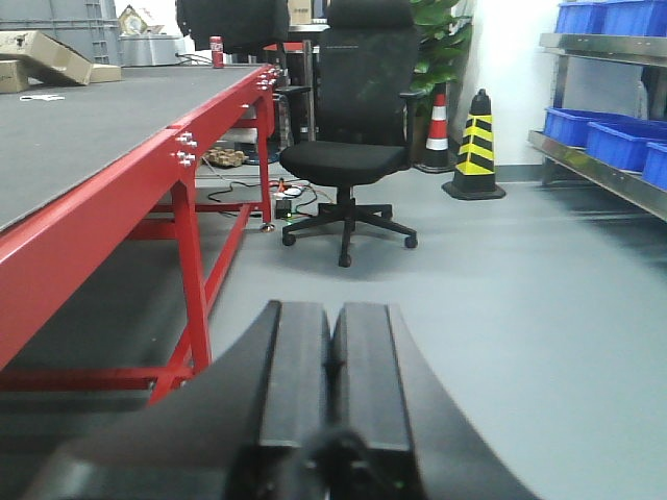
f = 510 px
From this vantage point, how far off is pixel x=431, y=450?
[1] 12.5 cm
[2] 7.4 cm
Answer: 2
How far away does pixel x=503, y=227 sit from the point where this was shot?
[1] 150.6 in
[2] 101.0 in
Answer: 2
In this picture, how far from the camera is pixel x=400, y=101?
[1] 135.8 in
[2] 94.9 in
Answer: 2
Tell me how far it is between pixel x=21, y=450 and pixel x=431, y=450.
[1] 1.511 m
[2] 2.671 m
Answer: 1
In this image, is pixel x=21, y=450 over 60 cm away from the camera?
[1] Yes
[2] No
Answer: 1
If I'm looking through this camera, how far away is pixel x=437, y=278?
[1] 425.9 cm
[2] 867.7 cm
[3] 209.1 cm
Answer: 3
